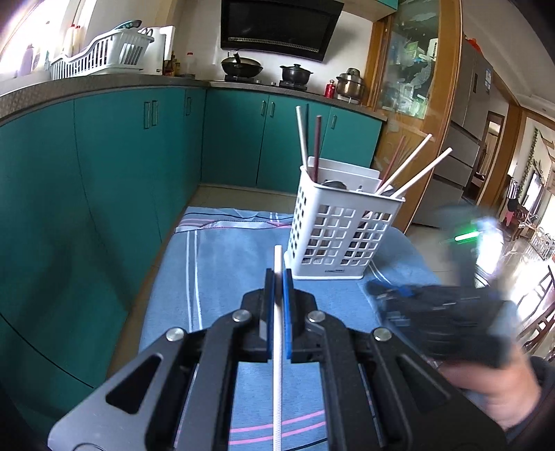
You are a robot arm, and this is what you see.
Q1. The point at (287, 192) is how far from the camera (centimetres)? Just the number.
A1. 162

Q2. Which sits closer to the camera, the point at (295, 199) or the point at (330, 266), in this frame?
A2. point at (330, 266)

Q3. depth of the point at (221, 84) relative to the point at (378, 208), how much more
Give it in centimetres. Just the number.
A3. 88

Q4. Is the point at (206, 102) out past 80 cm from the camera? Yes or no?
A4. Yes

Q5. How far would I have to move to get from the point at (206, 102) to the point at (295, 199) in a straight line (centimetres)? Just the number.
A5. 96

Q6. If you measured straight from the point at (330, 266) to the point at (343, 42) with a ruler, what would you get (centimetres)? Just the number.
A6. 206

Q7. depth of the point at (343, 42)
Give it in centimetres. Just the number.
A7. 136

